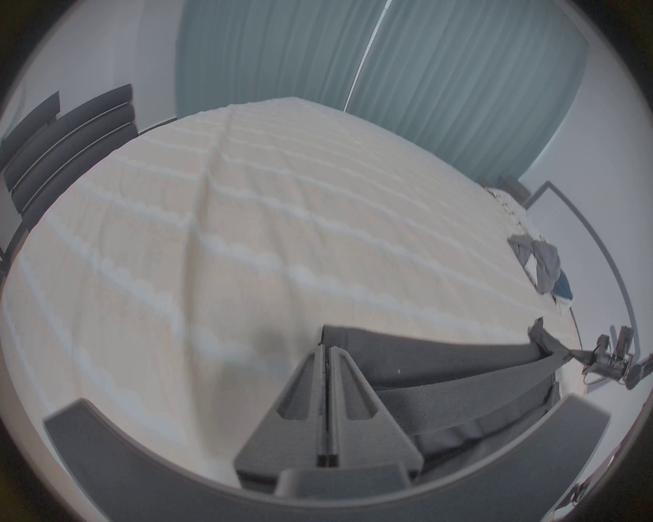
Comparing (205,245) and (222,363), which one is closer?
(222,363)

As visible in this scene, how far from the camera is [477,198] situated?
616 millimetres

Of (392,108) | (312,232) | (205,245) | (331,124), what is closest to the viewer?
(205,245)

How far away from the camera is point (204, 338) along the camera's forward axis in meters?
0.099

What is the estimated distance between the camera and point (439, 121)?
955 millimetres

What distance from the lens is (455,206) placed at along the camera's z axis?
40.0cm

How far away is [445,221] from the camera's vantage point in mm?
313

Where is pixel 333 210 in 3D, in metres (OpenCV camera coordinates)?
(0.011, -0.063, 0.217)

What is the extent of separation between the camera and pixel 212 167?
20.5 cm

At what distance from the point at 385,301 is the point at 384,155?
0.454 metres

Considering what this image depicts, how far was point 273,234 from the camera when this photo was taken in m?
0.168

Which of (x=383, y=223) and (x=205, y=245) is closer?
(x=205, y=245)

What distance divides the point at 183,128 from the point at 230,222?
1.172 feet

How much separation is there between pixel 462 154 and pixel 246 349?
180.7 cm

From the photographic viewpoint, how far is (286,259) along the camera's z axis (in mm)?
156

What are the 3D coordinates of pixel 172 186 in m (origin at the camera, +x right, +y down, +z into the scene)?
(-0.193, -0.094, 0.169)

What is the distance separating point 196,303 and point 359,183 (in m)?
0.285

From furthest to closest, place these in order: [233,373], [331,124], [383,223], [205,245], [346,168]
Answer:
[331,124], [346,168], [383,223], [205,245], [233,373]

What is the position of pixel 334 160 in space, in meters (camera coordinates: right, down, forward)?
(0.017, -0.192, 0.311)

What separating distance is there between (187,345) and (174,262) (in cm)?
7.1

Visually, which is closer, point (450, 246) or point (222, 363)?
point (222, 363)

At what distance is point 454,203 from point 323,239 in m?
0.443

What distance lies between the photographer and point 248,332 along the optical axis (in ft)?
0.368
